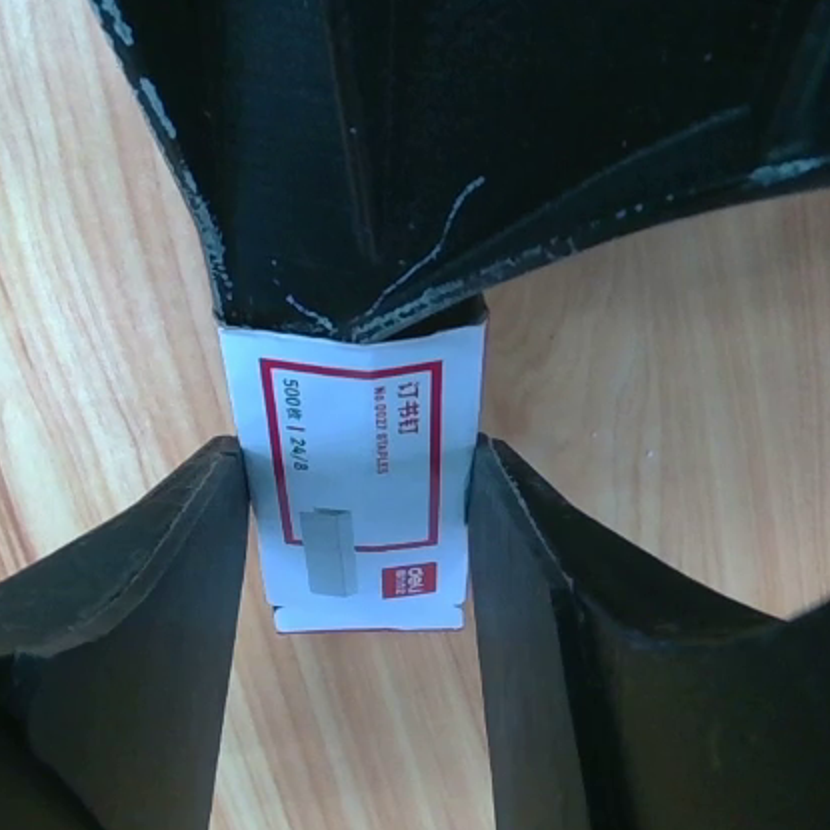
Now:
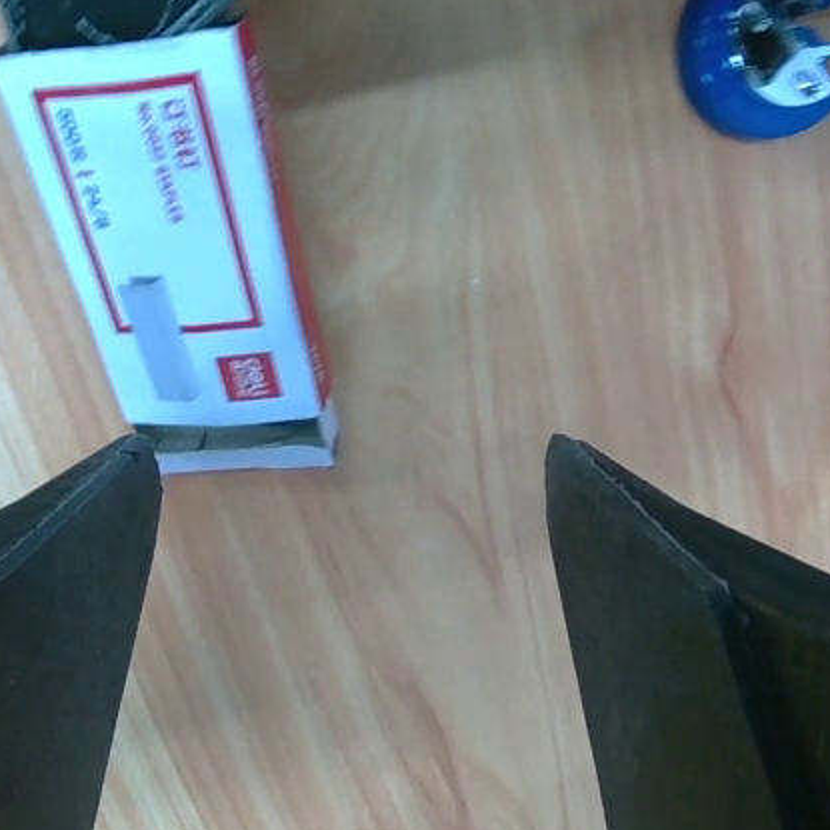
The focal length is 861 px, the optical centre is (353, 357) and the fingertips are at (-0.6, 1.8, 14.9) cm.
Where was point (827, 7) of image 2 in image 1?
out of view
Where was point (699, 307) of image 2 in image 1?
out of view
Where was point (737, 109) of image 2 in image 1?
out of view
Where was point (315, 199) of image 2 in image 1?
[492, 368]
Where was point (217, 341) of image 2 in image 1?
[388, 556]
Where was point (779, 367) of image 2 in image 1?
out of view
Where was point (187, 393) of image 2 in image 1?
[343, 590]
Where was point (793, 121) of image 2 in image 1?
out of view
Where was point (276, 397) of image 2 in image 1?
[430, 592]
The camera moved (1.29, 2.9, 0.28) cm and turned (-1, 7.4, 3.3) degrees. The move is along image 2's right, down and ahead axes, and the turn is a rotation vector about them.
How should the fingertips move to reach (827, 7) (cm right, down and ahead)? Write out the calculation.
Match in image 1: out of view, so can't triangulate
Depth by eye ≈ 16.1 cm
Right of the camera = (x - centre x) × depth / focal length = (827 - 353) × 16.1 / 861 = 8.9 cm
Down from the camera = (y - centre y) × depth / focal length = (7 - 357) × 16.1 / 861 = -6.5 cm
From the fingertips = (right, down, depth) - fingertips = (8.9, -6.5, 16.1) - (-0.6, 1.8, 14.9) = (9.5, -8.3, 1.2) cm
Between the fingers? no
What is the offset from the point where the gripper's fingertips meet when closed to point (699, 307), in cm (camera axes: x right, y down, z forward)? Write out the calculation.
Match in image 1: out of view, so can't triangulate
Depth by eye ≈ 18.5 cm
Right of the camera = (x - centre x) × depth / focal length = (699 - 353) × 18.5 / 861 = 7.4 cm
Down from the camera = (y - centre y) × depth / focal length = (307 - 357) × 18.5 / 861 = -1.1 cm
From the fingertips = (right, down, depth) - fingertips = (7.4, -1.1, 18.5) - (-0.6, 1.8, 14.9) = (8.0, -2.9, 3.6) cm
Between the fingers? no
